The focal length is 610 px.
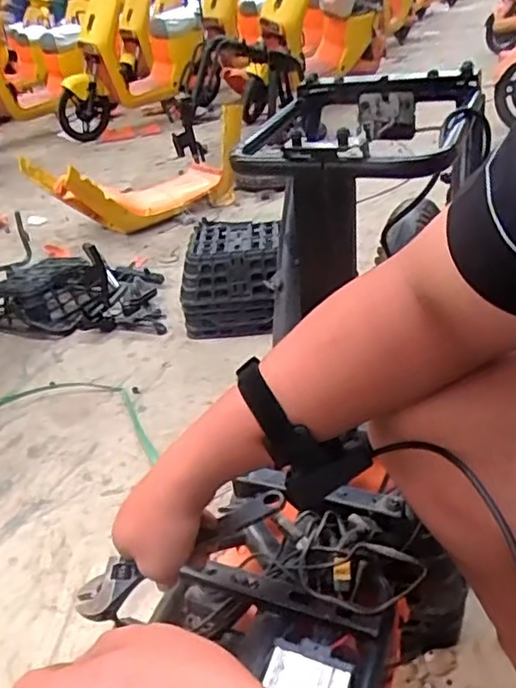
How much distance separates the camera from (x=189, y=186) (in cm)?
248.0

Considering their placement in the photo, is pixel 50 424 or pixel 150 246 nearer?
pixel 50 424

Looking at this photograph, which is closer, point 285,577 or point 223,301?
point 285,577

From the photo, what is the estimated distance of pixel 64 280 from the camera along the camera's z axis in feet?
5.638

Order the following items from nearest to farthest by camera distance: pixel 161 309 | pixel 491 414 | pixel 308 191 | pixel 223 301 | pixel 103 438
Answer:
pixel 491 414
pixel 308 191
pixel 103 438
pixel 223 301
pixel 161 309

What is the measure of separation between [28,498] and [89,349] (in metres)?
0.525

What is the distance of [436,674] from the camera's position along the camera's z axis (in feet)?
2.304

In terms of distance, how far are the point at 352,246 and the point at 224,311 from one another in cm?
92.7

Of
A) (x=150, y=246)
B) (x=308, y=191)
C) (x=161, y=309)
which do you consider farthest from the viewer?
(x=150, y=246)

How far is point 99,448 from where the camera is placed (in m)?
1.209

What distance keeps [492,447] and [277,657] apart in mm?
253

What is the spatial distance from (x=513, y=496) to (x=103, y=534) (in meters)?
0.750

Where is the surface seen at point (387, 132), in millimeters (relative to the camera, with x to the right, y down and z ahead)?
(155, -254, 742)

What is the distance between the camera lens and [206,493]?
459 mm

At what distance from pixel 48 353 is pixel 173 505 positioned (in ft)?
3.932

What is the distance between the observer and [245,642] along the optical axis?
1.853 ft

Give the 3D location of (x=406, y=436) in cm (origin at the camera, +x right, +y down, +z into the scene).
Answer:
(11.1, 6.9, 46.3)

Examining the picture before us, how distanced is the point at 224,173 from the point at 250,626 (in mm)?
2161

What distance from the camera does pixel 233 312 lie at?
1515mm

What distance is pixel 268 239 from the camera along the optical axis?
151.8cm

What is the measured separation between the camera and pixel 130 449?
119.8 cm

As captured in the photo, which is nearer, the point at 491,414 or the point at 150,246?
the point at 491,414

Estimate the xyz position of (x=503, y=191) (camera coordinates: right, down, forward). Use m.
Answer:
(0.127, -0.079, 0.323)
